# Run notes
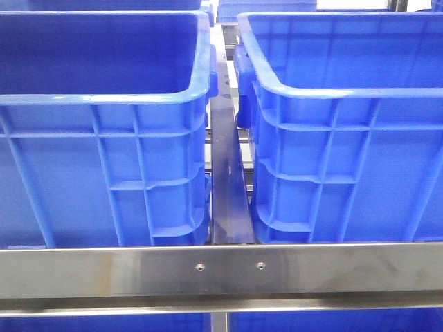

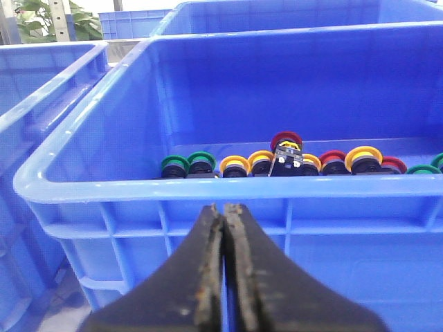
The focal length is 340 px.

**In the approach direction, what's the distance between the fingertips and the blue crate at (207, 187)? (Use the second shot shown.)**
0.056 metres.

